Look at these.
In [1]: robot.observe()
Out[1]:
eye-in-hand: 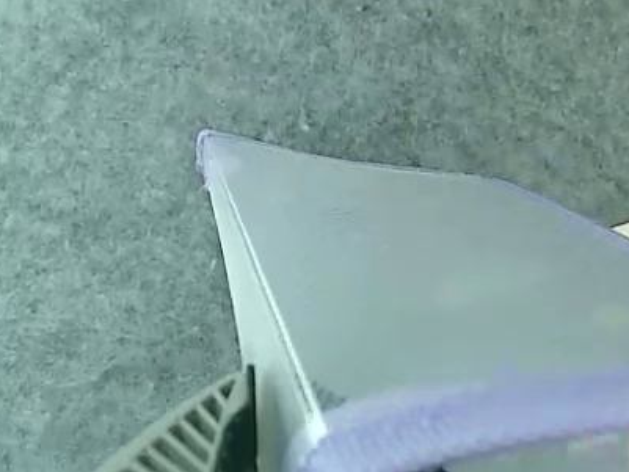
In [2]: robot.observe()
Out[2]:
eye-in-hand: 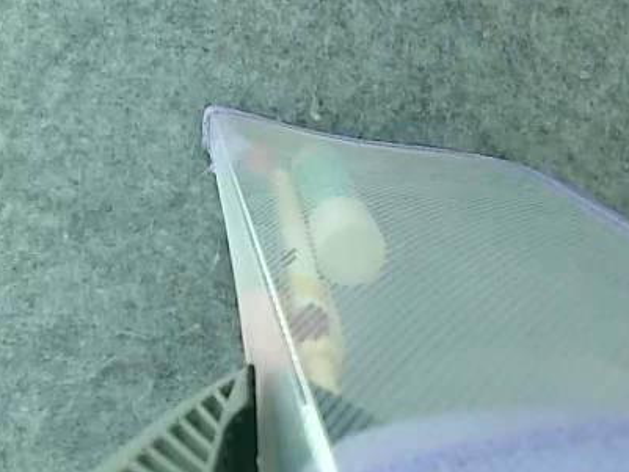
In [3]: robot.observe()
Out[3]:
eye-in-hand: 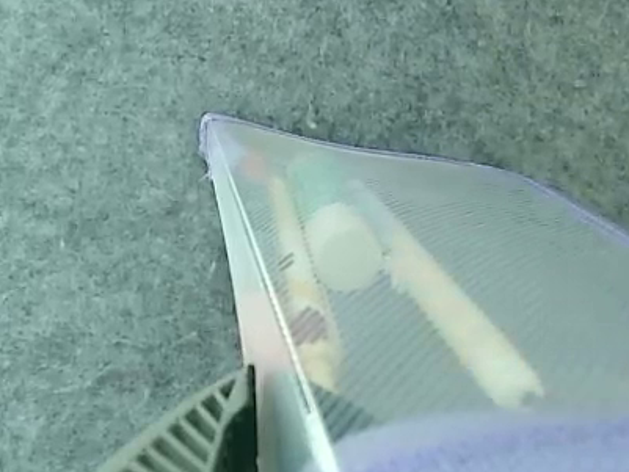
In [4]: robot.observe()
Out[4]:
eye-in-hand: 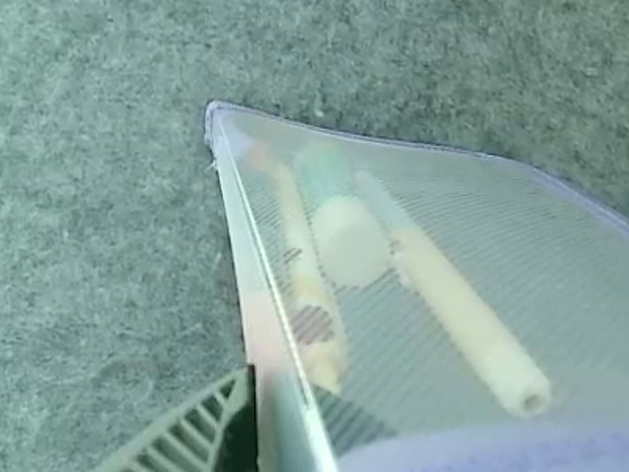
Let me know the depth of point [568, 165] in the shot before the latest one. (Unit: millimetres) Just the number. 354
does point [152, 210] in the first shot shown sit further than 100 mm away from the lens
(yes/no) yes
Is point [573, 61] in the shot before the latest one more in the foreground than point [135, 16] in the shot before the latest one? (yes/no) no
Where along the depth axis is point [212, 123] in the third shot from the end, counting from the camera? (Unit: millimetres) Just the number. 238
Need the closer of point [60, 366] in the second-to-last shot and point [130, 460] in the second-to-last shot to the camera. point [130, 460] in the second-to-last shot
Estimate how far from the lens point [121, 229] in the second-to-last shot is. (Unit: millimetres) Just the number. 289
